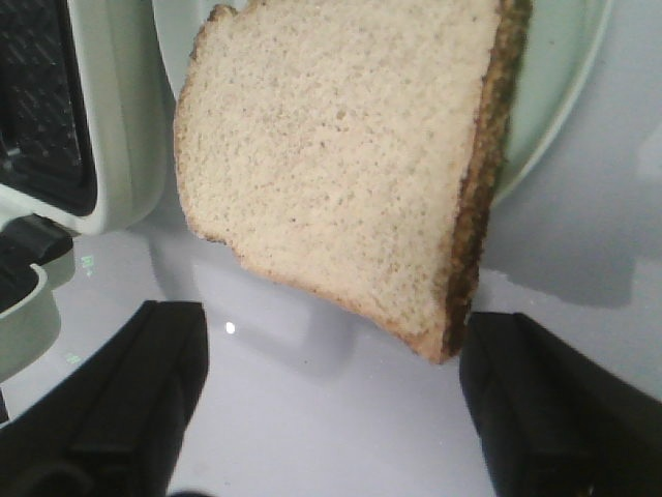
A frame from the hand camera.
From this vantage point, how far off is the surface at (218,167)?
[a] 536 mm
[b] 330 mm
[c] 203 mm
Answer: c
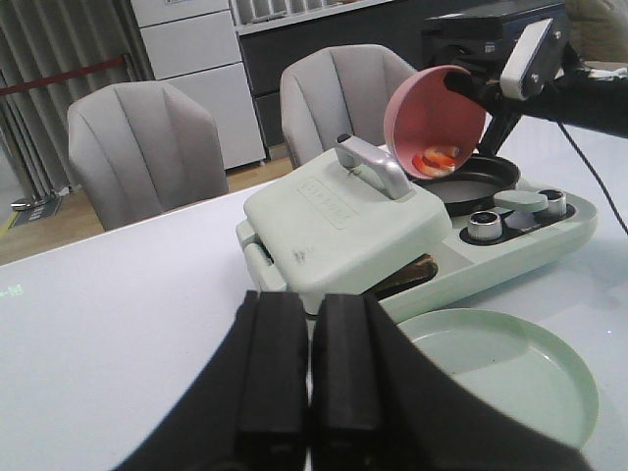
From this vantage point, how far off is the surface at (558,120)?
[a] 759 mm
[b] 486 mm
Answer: b
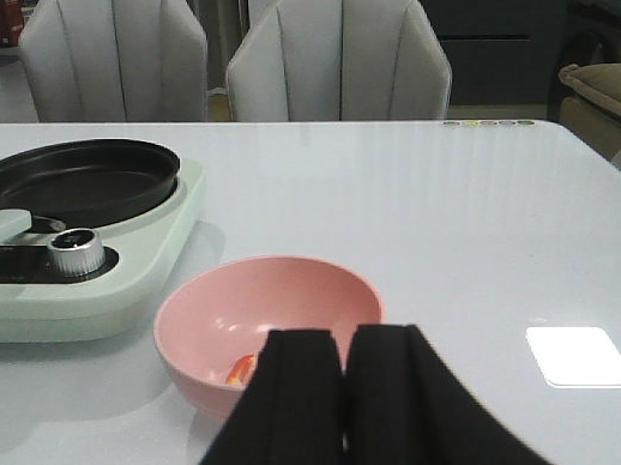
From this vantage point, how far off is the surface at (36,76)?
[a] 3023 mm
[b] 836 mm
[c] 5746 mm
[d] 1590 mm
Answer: d
